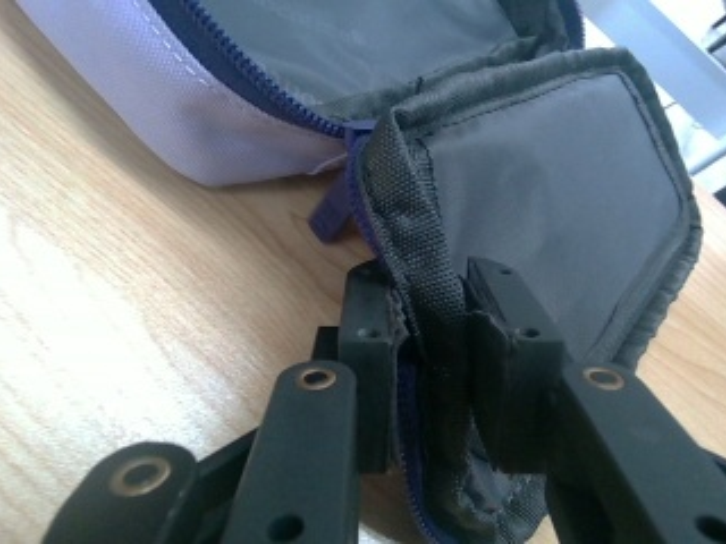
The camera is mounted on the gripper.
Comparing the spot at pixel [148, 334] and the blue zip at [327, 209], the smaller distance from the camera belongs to the spot at pixel [148, 334].
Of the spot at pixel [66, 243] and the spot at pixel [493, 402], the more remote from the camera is the spot at pixel [66, 243].
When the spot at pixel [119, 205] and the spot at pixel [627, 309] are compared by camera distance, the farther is the spot at pixel [627, 309].
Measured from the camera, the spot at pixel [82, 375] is 9.7cm away.
